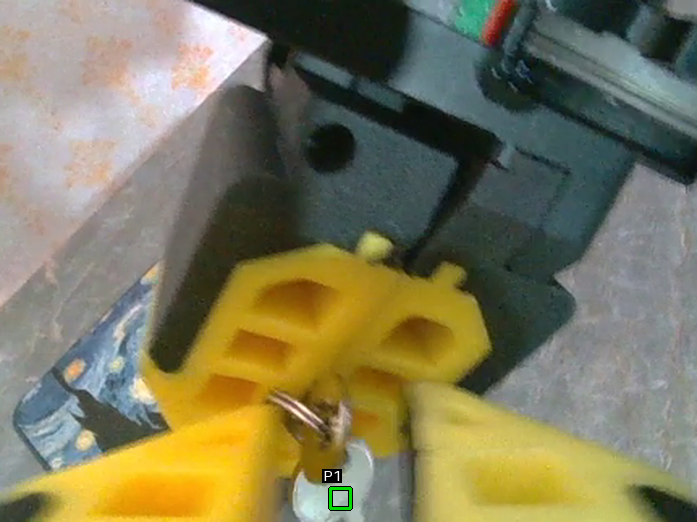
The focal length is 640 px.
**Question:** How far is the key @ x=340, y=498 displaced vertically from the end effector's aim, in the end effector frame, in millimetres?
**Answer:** Down by 24 mm

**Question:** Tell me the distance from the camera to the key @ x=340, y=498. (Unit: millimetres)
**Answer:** 109 mm

